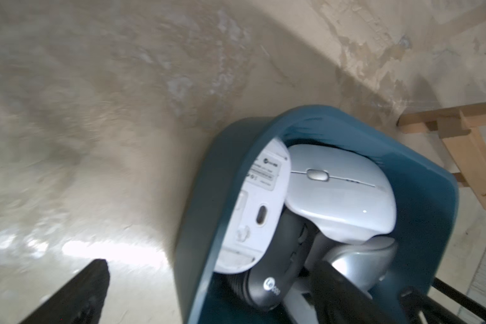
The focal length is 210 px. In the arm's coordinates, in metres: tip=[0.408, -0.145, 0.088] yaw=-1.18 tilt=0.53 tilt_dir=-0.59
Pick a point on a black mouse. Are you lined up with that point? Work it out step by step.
Black mouse: pixel (261, 286)
Where the gripper would land: (174, 210)
Offset right in the picture ≈ 0.051 m
Offset up in the picture ≈ -0.049 m
Picture right, in the arm's axes = (cos(yaw), sin(yaw)) = (cos(-1.18), sin(-1.18)) = (0.381, -0.925)
Picture up, in the arm's axes = (-sin(yaw), cos(yaw)) = (0.925, 0.381)
Move = offset right × picture right + offset up × picture up = 0.051 × (0.381, -0.925) + (-0.049) × (0.925, 0.381) = (-0.026, -0.066) m
Goal = tip + move = (0.408, -0.145) + (-0.026, -0.066) = (0.382, -0.211) m
Distance to move = √((-0.026)² + (-0.066)²) = 0.071 m
Lined up (within 0.02 m)? 0.071 ≥ 0.02, so no
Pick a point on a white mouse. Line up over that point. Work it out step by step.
White mouse: pixel (339, 188)
Where the gripper would land: (174, 210)
Offset right in the picture ≈ 0.105 m
Offset up in the picture ≈ 0.014 m
Picture right, in the arm's axes = (cos(yaw), sin(yaw)) = (cos(-1.18), sin(-1.18)) = (0.381, -0.925)
Picture up, in the arm's axes = (-sin(yaw), cos(yaw)) = (0.925, 0.381)
Move = offset right × picture right + offset up × picture up = 0.105 × (0.381, -0.925) + 0.014 × (0.925, 0.381) = (0.053, -0.092) m
Goal = tip + move = (0.408, -0.145) + (0.053, -0.092) = (0.461, -0.237) m
Distance to move = √(0.053² + (-0.092)²) = 0.106 m
Lined up before moving (within 0.02 m)? 0.106 ≥ 0.02, so no
